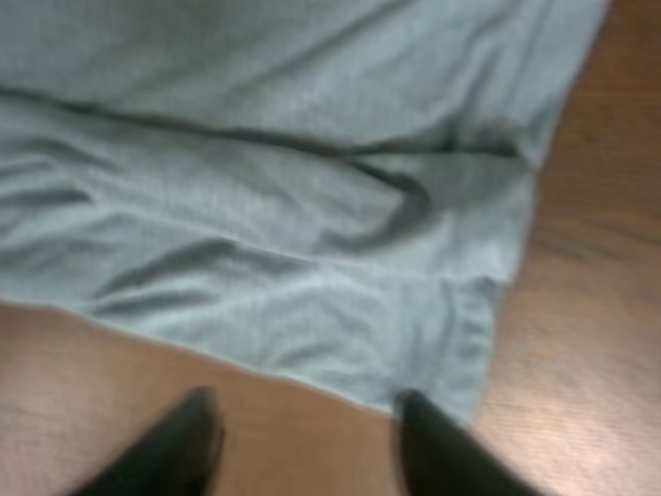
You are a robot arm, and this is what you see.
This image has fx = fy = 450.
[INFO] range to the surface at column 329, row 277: 21.0 centimetres
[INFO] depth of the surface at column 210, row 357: 22.9 centimetres
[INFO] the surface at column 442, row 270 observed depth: 20.0 centimetres
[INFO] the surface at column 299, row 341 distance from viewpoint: 21.7 centimetres
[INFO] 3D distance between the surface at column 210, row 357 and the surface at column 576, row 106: 20.3 centimetres
